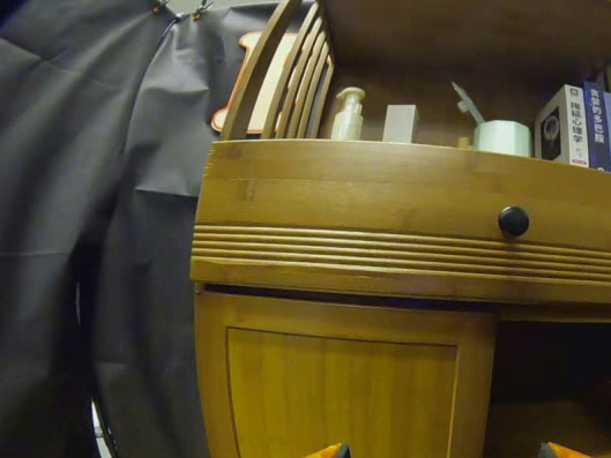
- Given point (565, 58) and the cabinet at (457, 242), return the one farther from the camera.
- point (565, 58)
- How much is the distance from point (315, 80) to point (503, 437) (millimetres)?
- 722 mm
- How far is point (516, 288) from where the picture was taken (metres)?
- 0.24 m
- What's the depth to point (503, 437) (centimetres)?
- 32 cm
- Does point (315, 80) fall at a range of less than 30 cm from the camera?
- no
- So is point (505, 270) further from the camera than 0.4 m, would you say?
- no
